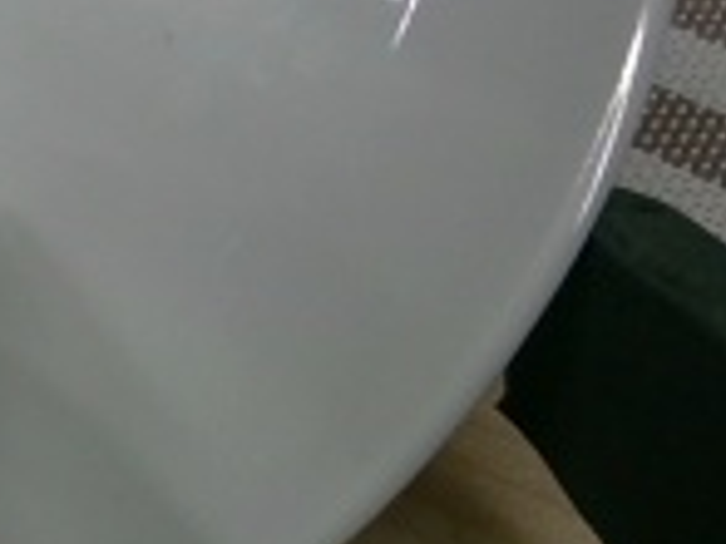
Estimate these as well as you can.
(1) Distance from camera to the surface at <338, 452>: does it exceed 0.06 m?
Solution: Yes
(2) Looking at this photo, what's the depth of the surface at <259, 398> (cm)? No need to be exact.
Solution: 8 cm
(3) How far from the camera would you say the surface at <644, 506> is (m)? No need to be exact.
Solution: 0.08 m
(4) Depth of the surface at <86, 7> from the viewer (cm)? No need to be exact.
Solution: 10 cm
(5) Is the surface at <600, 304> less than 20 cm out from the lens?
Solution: Yes
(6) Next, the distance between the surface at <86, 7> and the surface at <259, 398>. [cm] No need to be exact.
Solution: 4 cm
